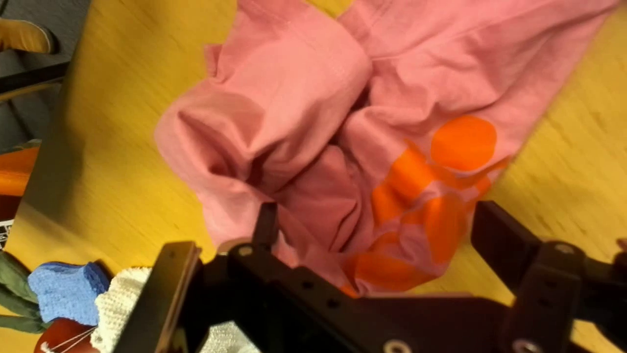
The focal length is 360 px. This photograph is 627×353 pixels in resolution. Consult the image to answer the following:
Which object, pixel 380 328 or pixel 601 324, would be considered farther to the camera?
pixel 601 324

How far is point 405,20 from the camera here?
0.187 metres

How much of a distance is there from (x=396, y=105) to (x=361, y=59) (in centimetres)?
3.1

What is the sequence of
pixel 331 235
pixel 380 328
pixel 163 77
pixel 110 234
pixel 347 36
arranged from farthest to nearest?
pixel 110 234 → pixel 163 77 → pixel 331 235 → pixel 347 36 → pixel 380 328

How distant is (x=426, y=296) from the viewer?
97 mm

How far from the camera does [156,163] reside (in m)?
0.295

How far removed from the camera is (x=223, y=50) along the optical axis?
22.2 cm

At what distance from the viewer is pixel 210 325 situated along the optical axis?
4.50 inches

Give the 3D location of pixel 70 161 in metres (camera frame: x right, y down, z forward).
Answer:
(-0.220, -0.014, 0.325)

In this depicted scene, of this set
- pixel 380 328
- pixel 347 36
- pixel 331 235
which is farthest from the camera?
pixel 331 235

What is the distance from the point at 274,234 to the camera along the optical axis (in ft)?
0.433

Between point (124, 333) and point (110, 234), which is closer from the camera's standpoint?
point (124, 333)

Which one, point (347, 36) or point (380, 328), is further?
point (347, 36)

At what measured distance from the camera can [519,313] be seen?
0.079 meters

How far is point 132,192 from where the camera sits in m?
0.320

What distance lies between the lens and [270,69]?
200 mm

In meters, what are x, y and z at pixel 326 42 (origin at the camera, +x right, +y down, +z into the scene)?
(0.007, -0.071, 0.190)

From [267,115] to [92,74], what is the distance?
0.550ft

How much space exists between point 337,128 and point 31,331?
0.496 m

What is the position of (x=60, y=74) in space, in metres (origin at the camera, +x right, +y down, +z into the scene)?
(-0.200, -0.081, 0.284)

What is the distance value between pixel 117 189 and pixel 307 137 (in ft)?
0.712

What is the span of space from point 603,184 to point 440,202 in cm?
10.1

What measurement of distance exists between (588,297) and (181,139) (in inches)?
6.76
